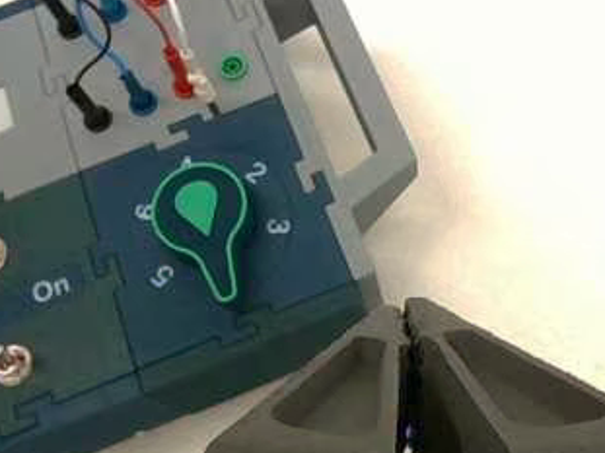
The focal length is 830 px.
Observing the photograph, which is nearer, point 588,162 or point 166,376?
point 166,376

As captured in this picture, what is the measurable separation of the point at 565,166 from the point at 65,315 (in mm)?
266

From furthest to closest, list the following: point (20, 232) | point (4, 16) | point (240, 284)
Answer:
point (4, 16)
point (20, 232)
point (240, 284)

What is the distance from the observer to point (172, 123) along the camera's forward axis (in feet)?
1.276

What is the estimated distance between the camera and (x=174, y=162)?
0.382 meters

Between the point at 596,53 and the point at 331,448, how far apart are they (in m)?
0.429

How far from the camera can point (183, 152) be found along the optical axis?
15.11 inches

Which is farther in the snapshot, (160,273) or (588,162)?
(588,162)

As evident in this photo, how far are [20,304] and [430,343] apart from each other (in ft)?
0.951

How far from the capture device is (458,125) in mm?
460

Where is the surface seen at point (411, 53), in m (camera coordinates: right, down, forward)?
(0.064, -0.102, 0.479)

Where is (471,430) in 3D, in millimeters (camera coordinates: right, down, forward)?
(20, 24, 96)

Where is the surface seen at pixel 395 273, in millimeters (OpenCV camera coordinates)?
(50, 24, 437)

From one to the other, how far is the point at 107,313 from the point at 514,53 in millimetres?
269

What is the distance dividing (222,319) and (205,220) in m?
0.043

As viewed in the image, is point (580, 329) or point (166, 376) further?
point (580, 329)

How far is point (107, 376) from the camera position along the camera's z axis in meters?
0.355

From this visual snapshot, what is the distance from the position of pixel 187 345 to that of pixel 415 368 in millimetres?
240

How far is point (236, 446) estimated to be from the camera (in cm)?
8.5

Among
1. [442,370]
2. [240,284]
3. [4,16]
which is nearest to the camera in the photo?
[442,370]

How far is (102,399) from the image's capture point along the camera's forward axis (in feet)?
1.157

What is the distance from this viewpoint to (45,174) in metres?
0.391

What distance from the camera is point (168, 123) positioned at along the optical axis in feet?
1.279
